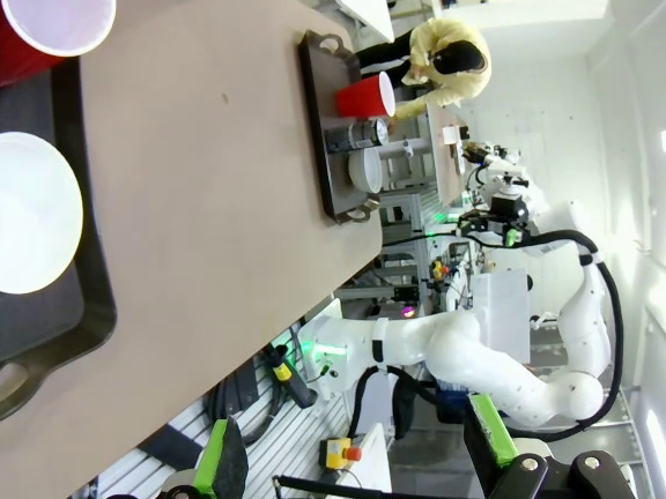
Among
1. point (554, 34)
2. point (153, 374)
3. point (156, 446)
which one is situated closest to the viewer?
point (153, 374)

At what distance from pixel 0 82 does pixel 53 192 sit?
0.359 ft

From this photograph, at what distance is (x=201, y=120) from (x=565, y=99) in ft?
14.394

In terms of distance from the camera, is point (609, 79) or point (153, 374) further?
point (609, 79)

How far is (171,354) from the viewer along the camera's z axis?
0.484m

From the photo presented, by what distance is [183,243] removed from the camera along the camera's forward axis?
0.524 metres

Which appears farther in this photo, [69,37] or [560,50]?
[560,50]

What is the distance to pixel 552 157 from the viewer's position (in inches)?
156.93

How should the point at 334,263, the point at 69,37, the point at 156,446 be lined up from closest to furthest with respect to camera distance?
the point at 69,37 < the point at 156,446 < the point at 334,263

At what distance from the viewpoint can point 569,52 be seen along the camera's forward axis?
11.815ft

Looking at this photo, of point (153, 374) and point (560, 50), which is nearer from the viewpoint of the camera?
point (153, 374)

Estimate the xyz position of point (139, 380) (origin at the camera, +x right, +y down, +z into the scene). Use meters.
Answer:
(-0.219, 0.148, 0.424)

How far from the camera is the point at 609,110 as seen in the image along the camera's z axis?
12.131 ft

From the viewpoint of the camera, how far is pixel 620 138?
358.7 centimetres

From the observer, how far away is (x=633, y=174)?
3.428 metres

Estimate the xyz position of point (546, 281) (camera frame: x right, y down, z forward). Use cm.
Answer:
(195.4, 28.2, 349.9)

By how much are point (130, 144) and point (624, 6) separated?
4.691 m

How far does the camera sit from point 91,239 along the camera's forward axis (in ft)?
1.108

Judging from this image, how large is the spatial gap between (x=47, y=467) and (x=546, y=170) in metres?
4.658

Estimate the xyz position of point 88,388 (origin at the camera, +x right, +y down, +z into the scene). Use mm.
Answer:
(-242, 137, 351)

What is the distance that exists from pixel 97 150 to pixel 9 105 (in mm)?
119

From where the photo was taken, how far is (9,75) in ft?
0.788

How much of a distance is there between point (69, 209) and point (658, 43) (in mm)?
4284
